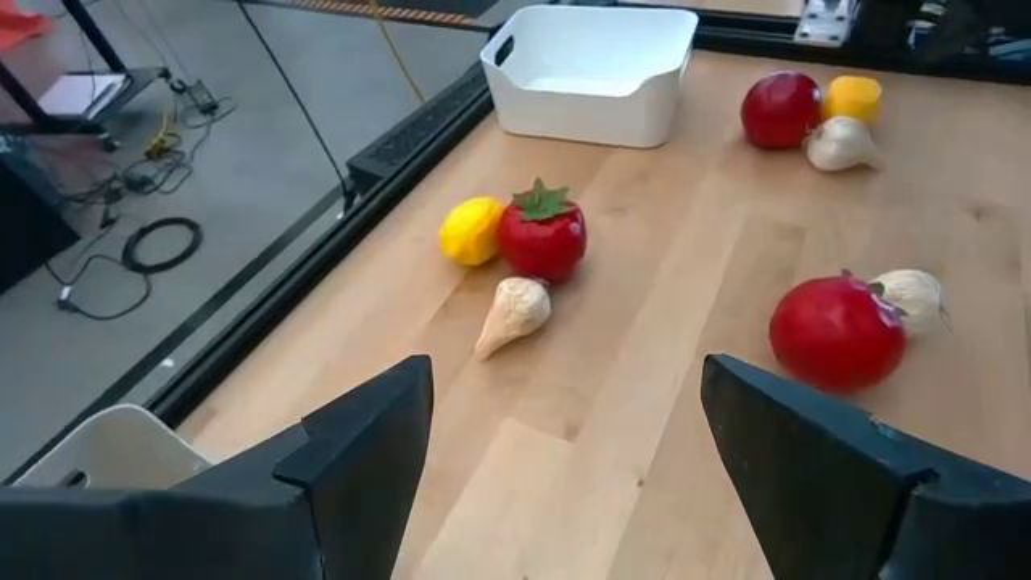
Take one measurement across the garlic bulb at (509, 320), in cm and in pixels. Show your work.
Actual size ≈ 3.4 cm
Edge pixels: (489, 313), (534, 330)
Size in the image = √((534 - 489)² + (330 - 313)²) = 48 px
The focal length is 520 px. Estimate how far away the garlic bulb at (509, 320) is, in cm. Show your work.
Depth = focal length × actual size / size in the image = 520 × 3.4 / 48 = 36.8 cm
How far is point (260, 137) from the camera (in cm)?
226.2
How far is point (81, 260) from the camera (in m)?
1.829
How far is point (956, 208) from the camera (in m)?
0.417
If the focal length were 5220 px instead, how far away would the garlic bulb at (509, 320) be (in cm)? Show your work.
Depth = focal length × actual size / size in the image = 5220 × 3.4 / 48 = 369.8 cm
